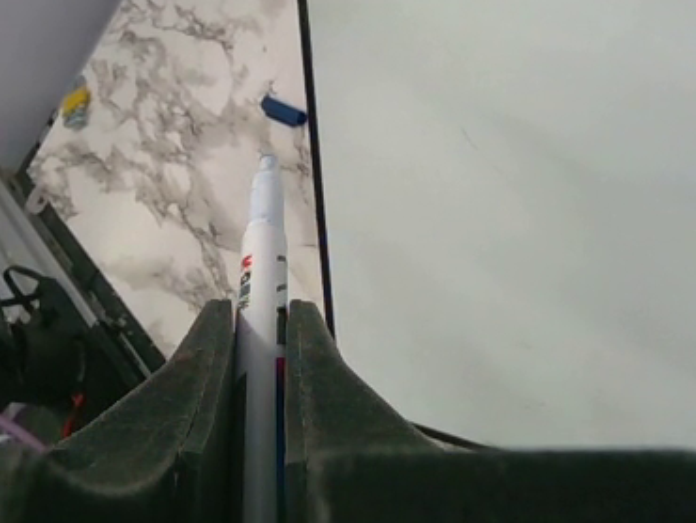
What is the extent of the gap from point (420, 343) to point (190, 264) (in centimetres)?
25.3

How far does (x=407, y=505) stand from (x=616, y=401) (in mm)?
319

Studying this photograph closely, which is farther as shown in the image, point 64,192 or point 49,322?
point 64,192

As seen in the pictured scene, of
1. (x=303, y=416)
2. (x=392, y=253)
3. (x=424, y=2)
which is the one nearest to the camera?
(x=303, y=416)

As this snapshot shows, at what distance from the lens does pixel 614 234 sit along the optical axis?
0.30 m

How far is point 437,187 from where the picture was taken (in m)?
0.35

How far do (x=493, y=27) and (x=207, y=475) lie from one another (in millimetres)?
277

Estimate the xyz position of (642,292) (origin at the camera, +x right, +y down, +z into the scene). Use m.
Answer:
(0.118, 0.012, 0.306)

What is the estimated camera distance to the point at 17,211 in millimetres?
739

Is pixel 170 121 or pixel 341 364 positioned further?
pixel 170 121

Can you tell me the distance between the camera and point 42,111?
2.555 ft

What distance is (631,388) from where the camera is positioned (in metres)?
0.32

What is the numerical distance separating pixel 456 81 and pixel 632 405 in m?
0.16

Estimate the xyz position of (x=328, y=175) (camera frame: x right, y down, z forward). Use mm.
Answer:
(-11, -45, 385)

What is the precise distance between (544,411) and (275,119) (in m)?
0.30

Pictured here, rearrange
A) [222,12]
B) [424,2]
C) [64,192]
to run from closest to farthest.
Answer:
[424,2]
[222,12]
[64,192]

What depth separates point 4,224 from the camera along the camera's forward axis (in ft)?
2.45

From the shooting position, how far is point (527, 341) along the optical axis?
345mm

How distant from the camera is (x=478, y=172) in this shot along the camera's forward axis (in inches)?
13.04

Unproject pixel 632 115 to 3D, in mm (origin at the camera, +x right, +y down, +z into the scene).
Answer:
(108, -56, 284)

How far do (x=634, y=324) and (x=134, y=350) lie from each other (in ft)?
1.34

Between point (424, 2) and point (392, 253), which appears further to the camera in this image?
point (392, 253)

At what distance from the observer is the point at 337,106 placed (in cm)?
36.7
